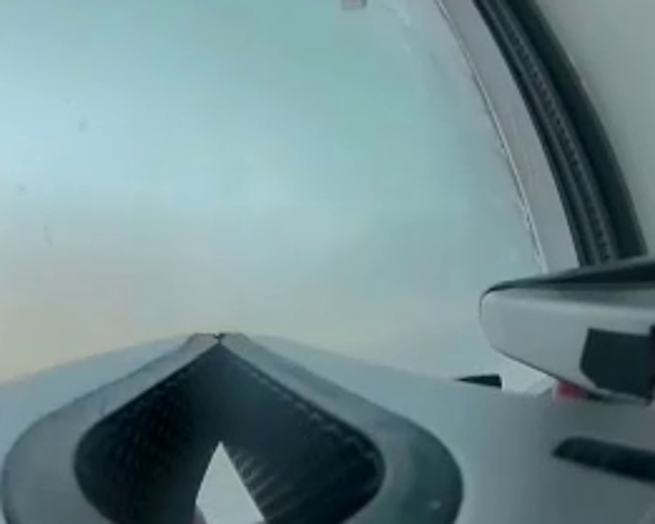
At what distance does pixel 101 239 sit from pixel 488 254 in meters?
0.383

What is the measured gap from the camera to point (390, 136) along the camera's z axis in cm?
36.5

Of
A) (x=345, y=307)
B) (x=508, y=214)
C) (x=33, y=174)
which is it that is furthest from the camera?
(x=508, y=214)

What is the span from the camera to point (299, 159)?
285mm

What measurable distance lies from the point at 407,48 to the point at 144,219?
405 mm

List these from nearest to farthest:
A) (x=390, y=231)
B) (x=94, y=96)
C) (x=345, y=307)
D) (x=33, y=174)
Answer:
(x=33, y=174) → (x=94, y=96) → (x=345, y=307) → (x=390, y=231)

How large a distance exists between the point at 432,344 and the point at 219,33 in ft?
1.036

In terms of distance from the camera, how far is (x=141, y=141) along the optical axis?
205 millimetres

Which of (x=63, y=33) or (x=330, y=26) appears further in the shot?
(x=330, y=26)

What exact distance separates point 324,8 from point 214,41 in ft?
0.558

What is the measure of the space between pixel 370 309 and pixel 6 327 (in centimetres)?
23.9

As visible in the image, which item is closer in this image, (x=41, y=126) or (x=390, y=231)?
(x=41, y=126)

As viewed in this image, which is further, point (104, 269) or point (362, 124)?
point (362, 124)

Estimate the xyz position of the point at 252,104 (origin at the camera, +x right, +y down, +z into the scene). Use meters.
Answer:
(-0.054, -0.119, 0.267)

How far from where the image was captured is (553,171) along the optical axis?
47.9cm

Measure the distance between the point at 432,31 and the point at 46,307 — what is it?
23.19 inches

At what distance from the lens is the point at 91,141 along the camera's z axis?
0.184 meters

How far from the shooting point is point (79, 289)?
0.172 m

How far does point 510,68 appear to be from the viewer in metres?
0.503

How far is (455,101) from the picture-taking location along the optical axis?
0.478 metres

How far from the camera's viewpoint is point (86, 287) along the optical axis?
17.5 cm

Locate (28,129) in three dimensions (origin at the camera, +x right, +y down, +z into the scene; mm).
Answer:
(-166, -69, 160)

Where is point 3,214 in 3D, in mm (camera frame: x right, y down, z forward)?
(-164, -16, 149)
